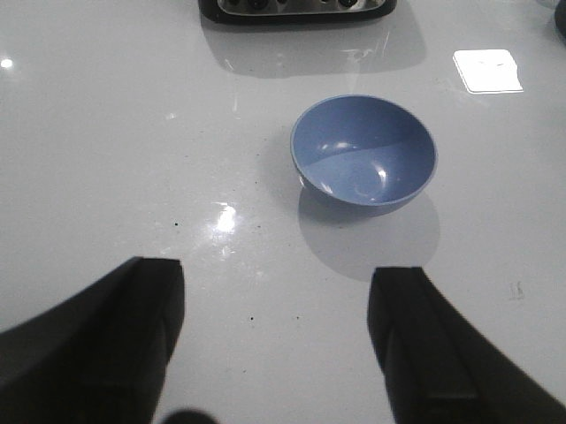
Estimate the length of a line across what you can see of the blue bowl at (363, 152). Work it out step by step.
Physical size ≈ 13.2 cm
Edges: (292, 132), (433, 172)
Apparent size = √((433 - 292)² + (172 - 132)²) = 147 px
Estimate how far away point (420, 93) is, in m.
0.52
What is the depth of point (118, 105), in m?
0.50
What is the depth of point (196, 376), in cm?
33.1
